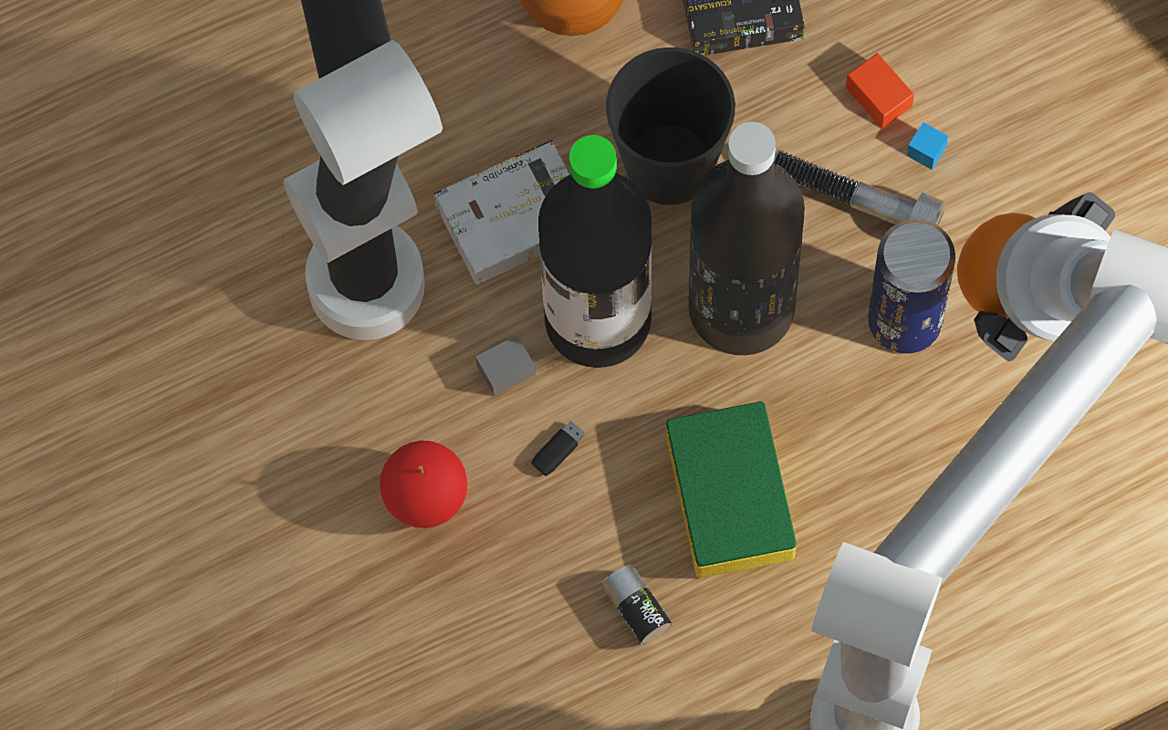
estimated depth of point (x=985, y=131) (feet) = 10
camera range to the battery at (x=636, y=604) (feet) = 9
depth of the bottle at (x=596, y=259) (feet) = 9
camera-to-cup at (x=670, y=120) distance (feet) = 10
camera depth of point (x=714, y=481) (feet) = 9
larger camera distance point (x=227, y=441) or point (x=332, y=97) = point (x=227, y=441)
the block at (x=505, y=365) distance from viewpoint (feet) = 10
